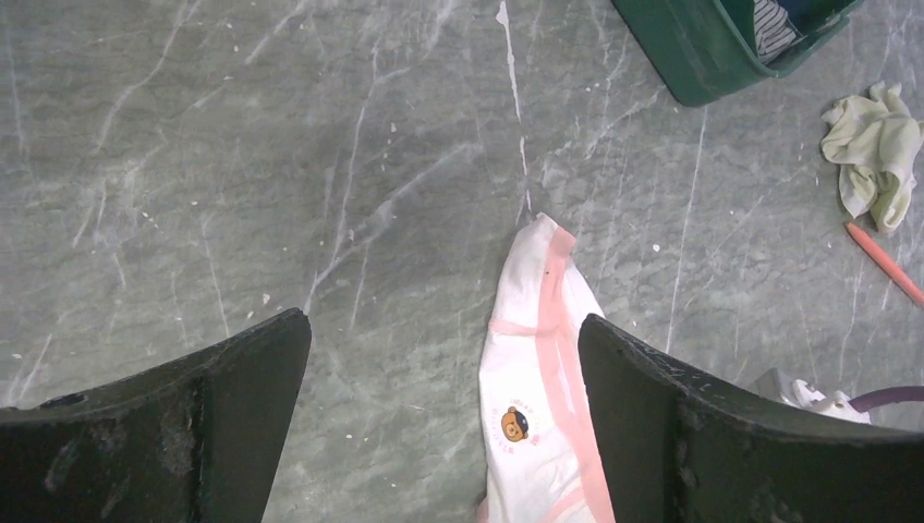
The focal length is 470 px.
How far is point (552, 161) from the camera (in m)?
0.37
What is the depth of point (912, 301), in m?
0.51
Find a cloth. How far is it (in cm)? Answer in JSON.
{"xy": [871, 144], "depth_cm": 46.7}
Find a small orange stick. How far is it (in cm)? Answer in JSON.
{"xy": [854, 231], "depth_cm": 48.0}
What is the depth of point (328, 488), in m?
0.29
